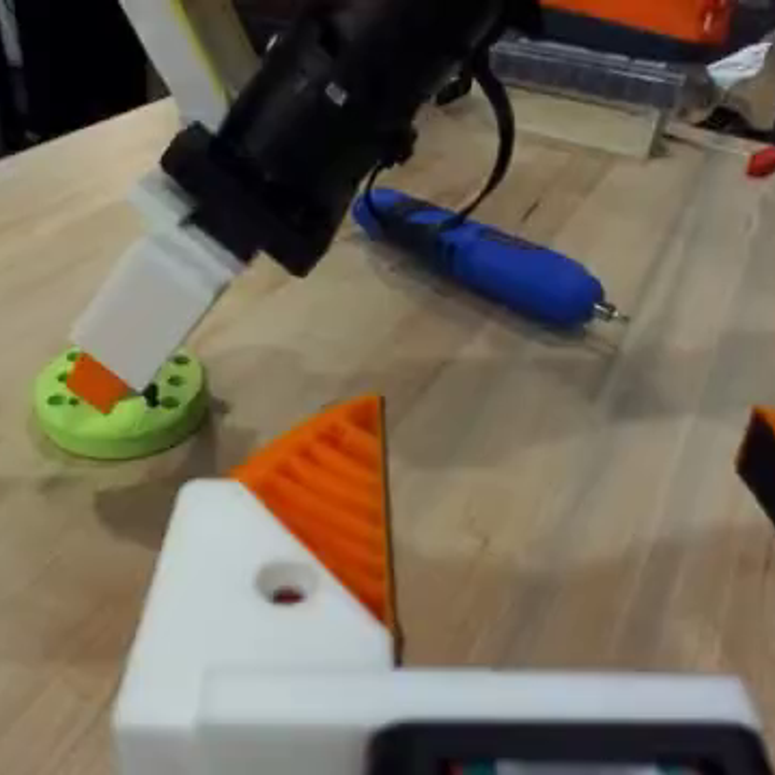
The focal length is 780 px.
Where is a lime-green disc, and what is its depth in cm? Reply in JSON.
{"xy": [123, 433], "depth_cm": 39.4}
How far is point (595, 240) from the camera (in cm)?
65.1
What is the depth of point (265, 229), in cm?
28.2
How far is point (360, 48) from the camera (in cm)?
27.0
